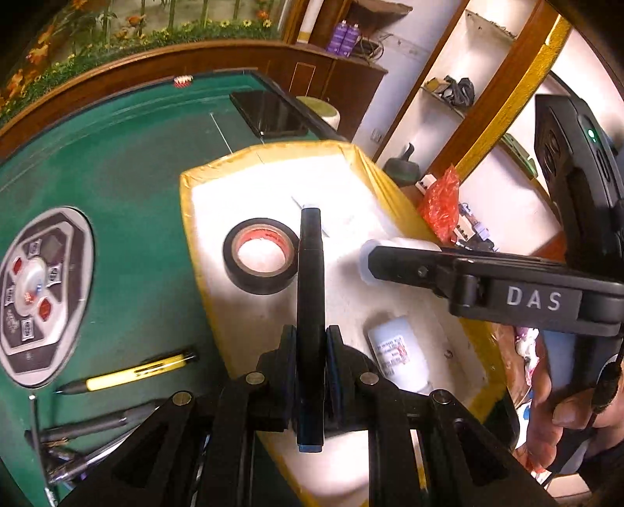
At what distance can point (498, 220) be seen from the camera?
2.862 ft

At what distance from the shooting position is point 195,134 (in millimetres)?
252

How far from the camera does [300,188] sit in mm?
216

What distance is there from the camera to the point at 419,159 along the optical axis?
1117 millimetres

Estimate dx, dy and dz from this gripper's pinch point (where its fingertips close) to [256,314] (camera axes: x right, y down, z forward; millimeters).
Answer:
(-37, -2, 38)

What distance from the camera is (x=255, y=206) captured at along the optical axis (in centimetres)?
20.0

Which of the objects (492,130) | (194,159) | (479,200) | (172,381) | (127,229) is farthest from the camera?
(479,200)

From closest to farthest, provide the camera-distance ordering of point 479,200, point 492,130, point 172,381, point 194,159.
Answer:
1. point 172,381
2. point 194,159
3. point 492,130
4. point 479,200

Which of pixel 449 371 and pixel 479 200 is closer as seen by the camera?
pixel 449 371

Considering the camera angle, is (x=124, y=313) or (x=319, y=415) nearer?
(x=319, y=415)

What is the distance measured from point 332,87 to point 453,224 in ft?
3.120

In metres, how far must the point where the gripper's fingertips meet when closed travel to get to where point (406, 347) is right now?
0.074

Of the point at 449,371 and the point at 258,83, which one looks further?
the point at 258,83

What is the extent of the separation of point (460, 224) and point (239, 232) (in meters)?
1.100

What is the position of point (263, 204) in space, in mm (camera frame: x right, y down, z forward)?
(-40, -57, 203)

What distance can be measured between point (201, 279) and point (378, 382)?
0.114 metres

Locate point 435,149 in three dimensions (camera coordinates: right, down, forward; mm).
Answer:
(670, -629, 1015)

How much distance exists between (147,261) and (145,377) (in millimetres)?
92

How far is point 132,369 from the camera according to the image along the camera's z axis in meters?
0.119

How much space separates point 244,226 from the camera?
182mm

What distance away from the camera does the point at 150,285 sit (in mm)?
157

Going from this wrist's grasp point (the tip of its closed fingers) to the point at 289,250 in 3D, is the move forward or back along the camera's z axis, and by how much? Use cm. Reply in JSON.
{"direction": "forward", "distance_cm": 5.4}

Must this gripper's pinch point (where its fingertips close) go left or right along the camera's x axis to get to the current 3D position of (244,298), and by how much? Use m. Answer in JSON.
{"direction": "left", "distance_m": 0.047}

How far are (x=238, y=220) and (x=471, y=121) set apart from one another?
109.2cm

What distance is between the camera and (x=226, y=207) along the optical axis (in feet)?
0.626

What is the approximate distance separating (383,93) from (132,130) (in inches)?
57.07

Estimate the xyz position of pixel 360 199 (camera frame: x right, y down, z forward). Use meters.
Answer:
(0.053, -0.071, 0.234)
